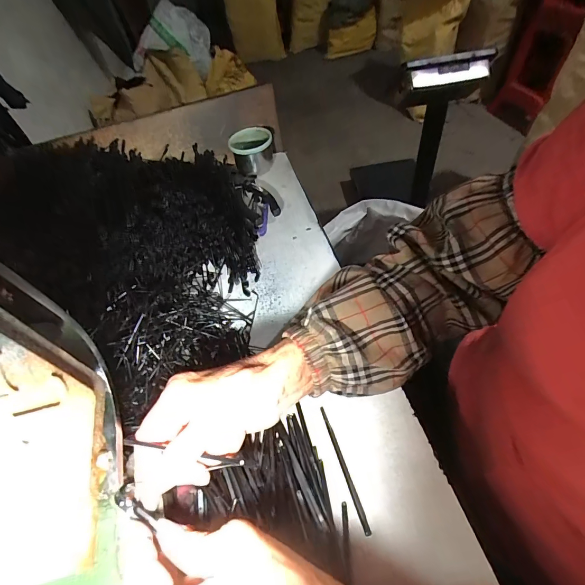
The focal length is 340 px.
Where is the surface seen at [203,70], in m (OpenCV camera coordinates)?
(-0.550, -1.382, 2.060)

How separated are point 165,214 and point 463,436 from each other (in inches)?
16.72

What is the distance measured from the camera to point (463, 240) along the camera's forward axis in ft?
0.900

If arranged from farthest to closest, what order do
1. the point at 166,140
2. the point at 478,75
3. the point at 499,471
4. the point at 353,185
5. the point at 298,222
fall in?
the point at 353,185, the point at 478,75, the point at 166,140, the point at 298,222, the point at 499,471

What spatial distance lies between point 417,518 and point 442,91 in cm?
104.2

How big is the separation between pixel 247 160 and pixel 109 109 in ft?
3.553

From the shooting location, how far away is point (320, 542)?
253mm

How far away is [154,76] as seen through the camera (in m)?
1.585

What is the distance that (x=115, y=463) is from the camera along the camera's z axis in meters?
0.225

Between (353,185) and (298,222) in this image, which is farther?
(353,185)

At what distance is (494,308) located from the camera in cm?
30.7

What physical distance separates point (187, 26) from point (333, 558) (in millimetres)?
2646

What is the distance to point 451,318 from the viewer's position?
331 millimetres

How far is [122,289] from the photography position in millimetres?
367

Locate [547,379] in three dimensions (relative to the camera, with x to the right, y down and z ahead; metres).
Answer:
(0.184, 0.062, 0.249)

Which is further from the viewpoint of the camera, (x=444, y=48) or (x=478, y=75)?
(x=444, y=48)

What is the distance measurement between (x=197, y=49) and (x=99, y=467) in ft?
8.242

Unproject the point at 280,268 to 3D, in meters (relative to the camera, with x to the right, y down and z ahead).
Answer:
(-0.015, -0.031, 0.433)

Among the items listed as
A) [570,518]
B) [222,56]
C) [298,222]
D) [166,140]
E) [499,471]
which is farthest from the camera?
[222,56]

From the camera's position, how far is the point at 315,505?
0.268 meters

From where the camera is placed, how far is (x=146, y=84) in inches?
57.17
